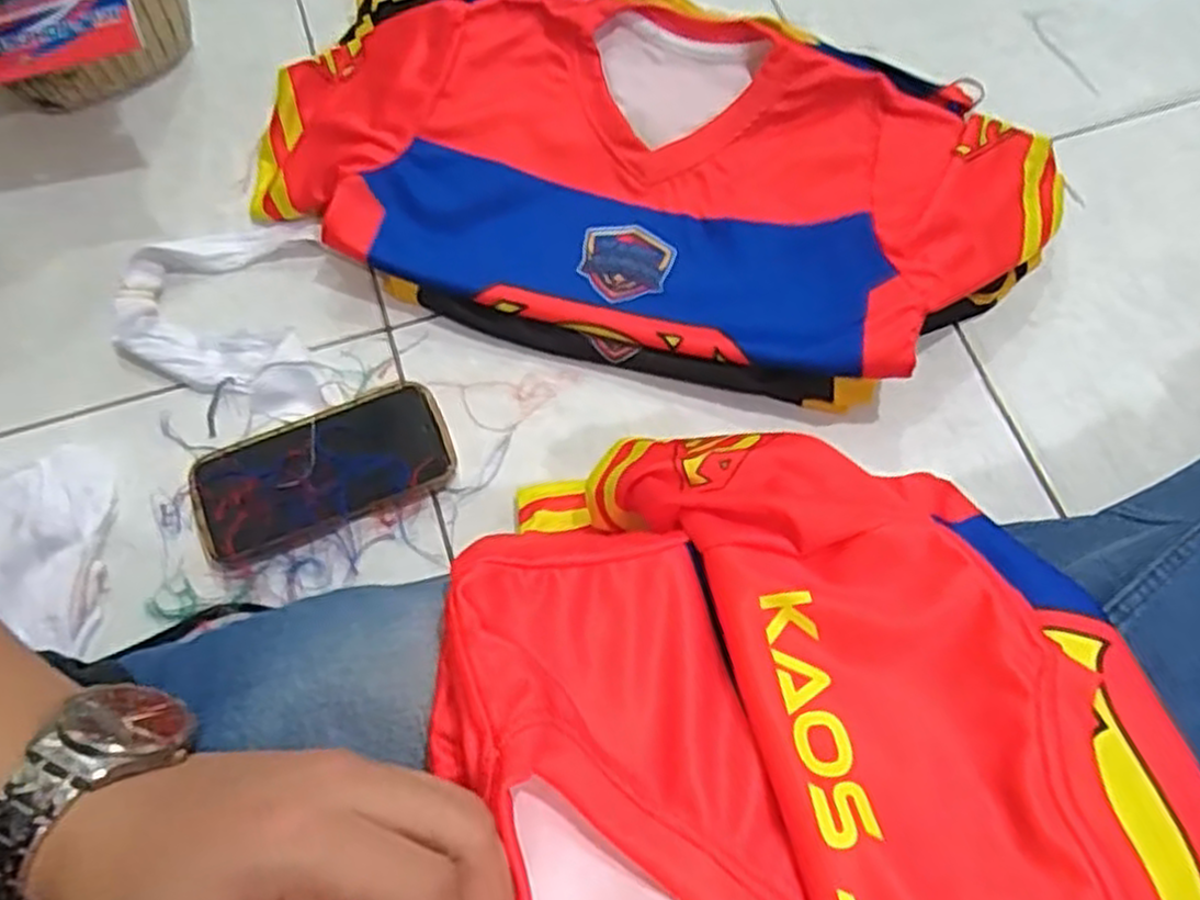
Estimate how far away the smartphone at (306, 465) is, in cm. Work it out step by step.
Opposite edges: (195, 522), (446, 428)
True size parallel to the image plane ≈ 18.2 cm
Apparent size = √((446 − 195)² + (522 − 428)²) = 268 px
Focal length ≈ 820 px
Depth = focal length × true size ÷ apparent size = 820 × 18.2 ÷ 268 = 55.7 cm
